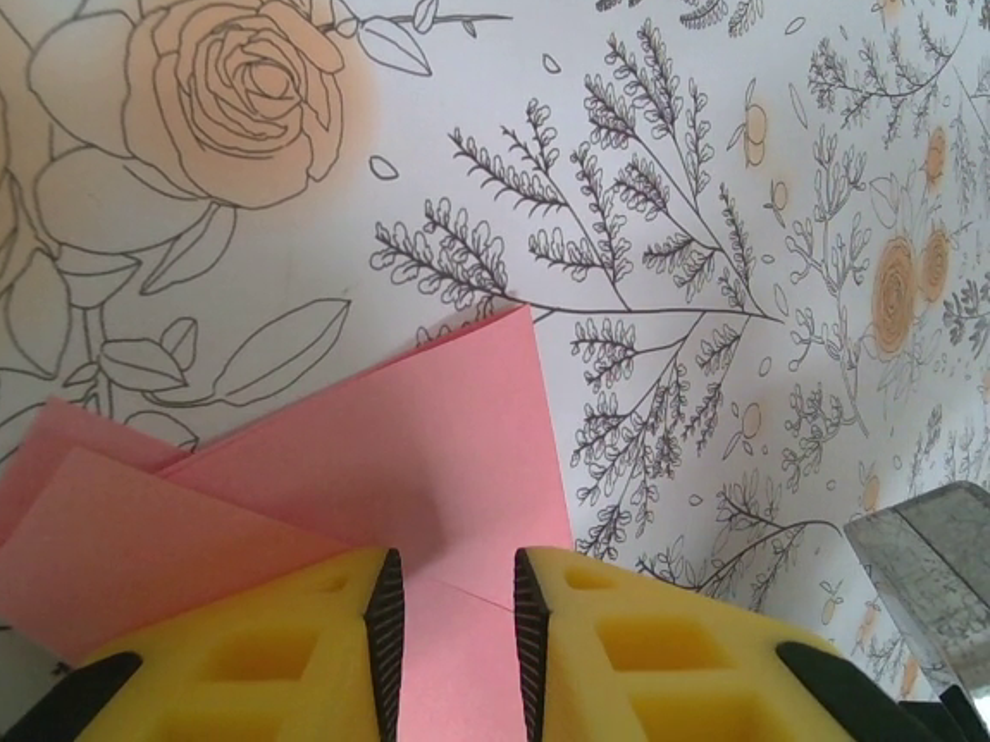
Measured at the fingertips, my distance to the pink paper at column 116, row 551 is 4.4 cm.
